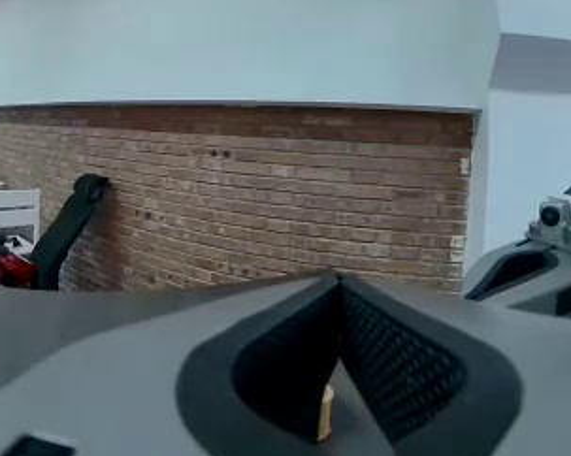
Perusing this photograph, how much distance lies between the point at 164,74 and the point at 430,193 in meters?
1.304

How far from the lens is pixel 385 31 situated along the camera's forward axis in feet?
2.713

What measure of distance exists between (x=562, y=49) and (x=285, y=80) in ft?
3.263

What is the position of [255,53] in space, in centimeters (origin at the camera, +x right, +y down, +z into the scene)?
(-14.5, -69.4, 101.5)

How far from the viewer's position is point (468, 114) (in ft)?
2.989

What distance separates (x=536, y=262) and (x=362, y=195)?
0.959m

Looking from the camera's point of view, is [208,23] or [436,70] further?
[208,23]

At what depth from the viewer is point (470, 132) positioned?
0.925 metres

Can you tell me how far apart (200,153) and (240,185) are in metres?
0.265

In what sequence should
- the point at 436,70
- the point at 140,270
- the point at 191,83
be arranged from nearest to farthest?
the point at 436,70 < the point at 191,83 < the point at 140,270

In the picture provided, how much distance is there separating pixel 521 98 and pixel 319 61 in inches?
29.68

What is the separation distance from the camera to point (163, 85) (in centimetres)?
119.5

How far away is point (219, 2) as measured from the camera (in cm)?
102.7

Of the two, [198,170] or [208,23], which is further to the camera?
[198,170]

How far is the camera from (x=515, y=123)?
70.9 centimetres

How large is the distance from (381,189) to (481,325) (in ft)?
3.573

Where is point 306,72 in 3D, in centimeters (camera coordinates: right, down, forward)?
(6.7, -58.1, 96.2)

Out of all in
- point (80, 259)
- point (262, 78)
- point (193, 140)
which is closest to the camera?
point (262, 78)

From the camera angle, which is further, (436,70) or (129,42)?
(129,42)

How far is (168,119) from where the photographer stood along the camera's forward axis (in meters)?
1.381

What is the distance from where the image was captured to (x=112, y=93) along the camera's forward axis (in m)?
1.320

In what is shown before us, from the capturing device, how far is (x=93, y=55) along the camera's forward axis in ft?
4.426

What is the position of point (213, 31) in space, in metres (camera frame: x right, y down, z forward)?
(-0.354, -0.844, 1.060)
